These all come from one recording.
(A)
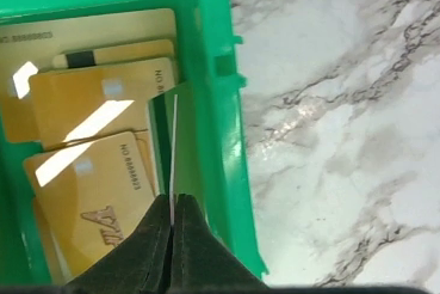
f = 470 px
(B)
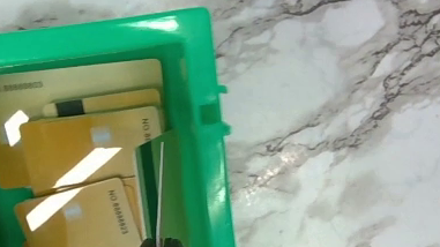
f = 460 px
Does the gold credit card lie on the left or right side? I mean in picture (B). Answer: left
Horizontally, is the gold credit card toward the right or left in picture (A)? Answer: left
